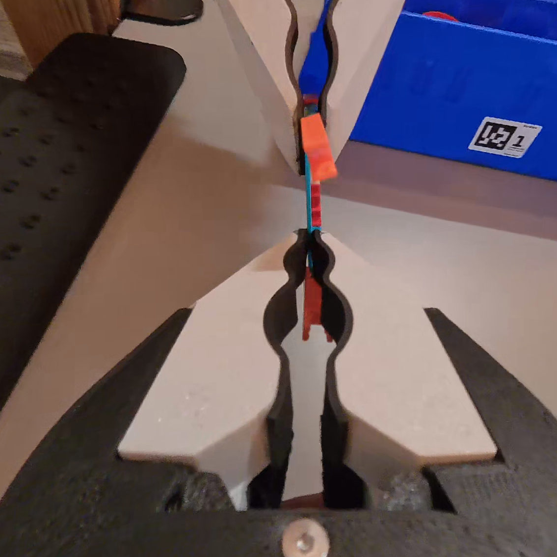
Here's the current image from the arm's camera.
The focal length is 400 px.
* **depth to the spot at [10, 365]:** 0.20 m
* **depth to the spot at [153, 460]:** 0.07 m
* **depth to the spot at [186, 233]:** 0.26 m
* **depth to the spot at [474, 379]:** 0.07 m
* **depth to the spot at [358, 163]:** 0.30 m
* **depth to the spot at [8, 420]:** 0.20 m
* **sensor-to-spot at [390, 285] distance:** 0.10 m
